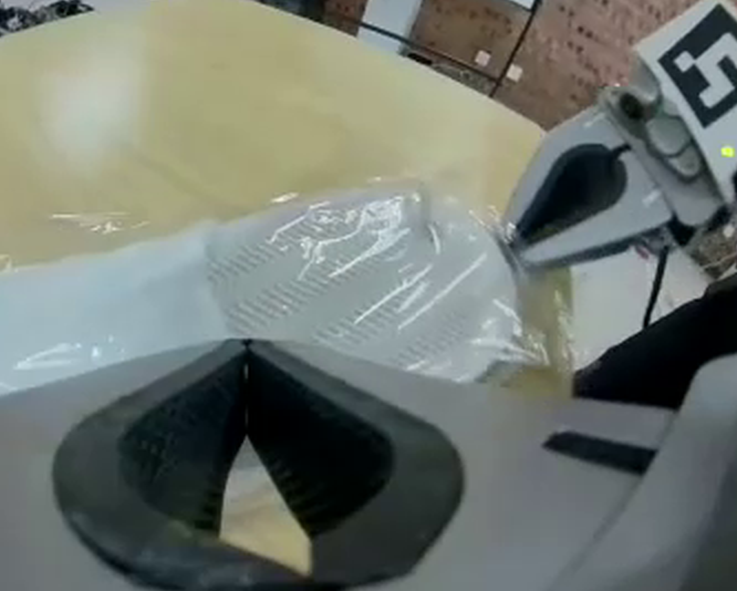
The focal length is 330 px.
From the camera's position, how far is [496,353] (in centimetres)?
19.4

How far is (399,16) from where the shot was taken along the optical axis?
1.754 metres

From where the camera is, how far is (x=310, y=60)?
314mm

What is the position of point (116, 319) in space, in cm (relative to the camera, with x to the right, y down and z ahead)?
(-10.0, 1.7, 11.5)

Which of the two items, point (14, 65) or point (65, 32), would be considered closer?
point (14, 65)

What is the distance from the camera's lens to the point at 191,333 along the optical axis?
133 mm

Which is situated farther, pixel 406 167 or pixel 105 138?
pixel 406 167

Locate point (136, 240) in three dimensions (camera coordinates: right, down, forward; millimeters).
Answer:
(-112, -21, 138)

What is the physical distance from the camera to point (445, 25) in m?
1.950

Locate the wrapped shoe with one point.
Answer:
[193,288]

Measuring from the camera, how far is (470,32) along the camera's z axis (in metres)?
1.960

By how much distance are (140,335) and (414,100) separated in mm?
352

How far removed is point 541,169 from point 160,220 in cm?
23.3

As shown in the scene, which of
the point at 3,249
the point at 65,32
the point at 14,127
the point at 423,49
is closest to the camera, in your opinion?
the point at 3,249

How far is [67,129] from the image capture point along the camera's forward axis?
0.467ft

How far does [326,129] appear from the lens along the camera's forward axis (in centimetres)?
24.9

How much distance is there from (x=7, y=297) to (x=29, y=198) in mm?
67

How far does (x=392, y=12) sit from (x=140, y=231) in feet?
7.835
